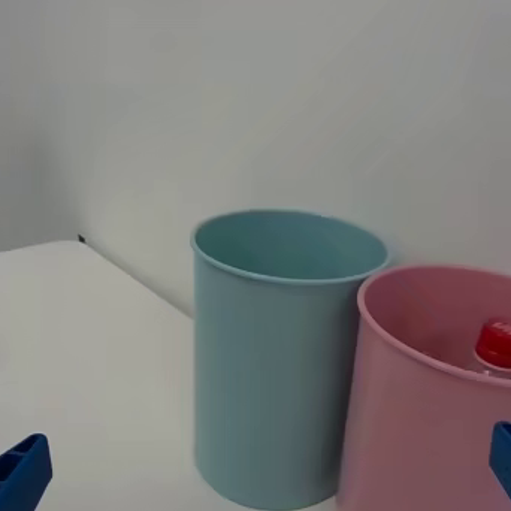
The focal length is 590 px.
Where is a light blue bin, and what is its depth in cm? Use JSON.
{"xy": [277, 320], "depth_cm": 42.3}
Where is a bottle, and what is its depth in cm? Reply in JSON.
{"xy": [498, 345], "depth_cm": 40.8}
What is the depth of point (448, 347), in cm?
46.4
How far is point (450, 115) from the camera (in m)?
0.453
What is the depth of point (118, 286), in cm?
87.9
